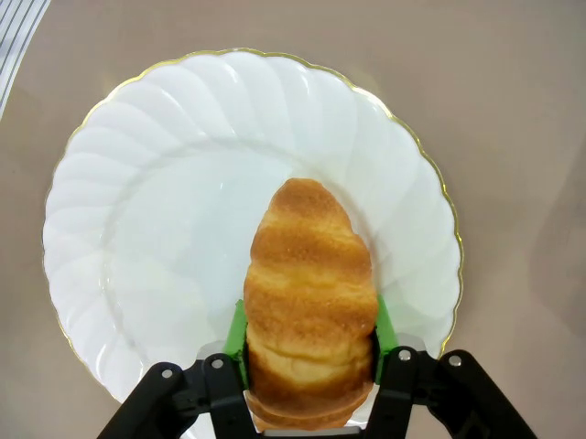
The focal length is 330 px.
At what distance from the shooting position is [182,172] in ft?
0.486

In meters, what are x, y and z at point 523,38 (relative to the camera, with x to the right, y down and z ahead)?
(0.122, -0.099, 0.124)

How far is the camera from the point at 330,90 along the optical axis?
0.422 ft

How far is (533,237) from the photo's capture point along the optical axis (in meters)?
0.148

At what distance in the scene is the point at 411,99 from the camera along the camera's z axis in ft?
0.452

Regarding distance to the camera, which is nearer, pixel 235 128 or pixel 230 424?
pixel 230 424

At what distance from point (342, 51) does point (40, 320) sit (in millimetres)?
262

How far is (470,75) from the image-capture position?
0.434 ft

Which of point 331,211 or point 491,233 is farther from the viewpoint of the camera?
point 491,233

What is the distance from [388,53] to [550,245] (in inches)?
5.43

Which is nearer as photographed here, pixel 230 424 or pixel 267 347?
pixel 230 424

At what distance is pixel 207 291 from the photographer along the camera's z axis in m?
0.162

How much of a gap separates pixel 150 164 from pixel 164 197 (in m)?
0.018

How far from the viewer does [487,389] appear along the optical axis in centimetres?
7.8

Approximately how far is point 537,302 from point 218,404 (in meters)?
0.183

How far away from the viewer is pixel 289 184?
12.7 cm

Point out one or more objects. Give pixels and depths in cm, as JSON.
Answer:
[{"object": "bread", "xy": [309, 292], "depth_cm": 11.0}, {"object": "plate", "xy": [137, 229], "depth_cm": 15.7}]

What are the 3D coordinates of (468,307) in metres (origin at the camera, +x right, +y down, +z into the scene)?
(0.095, 0.045, 0.159)
